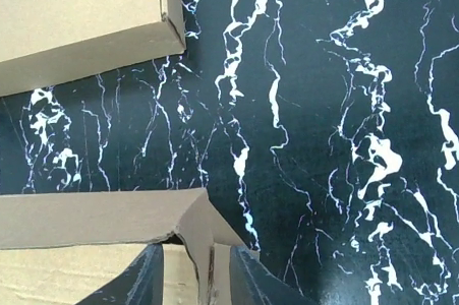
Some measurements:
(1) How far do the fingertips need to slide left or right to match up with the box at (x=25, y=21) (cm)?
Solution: Roughly 17.0 centimeters left for the box at (x=25, y=21).
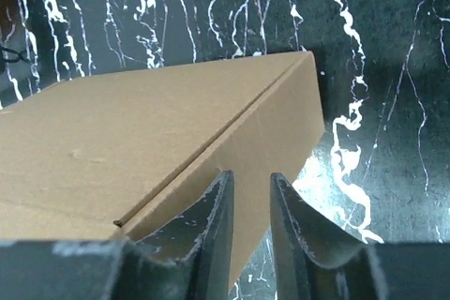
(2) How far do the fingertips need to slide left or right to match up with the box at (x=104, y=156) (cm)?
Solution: Roughly 6.6 centimeters left for the box at (x=104, y=156).
